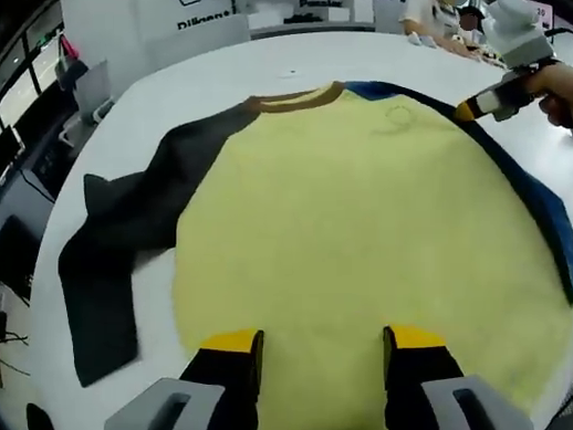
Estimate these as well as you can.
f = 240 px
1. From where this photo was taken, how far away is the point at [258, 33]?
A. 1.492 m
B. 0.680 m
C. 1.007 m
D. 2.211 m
A.
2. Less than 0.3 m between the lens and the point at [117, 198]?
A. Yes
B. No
A.
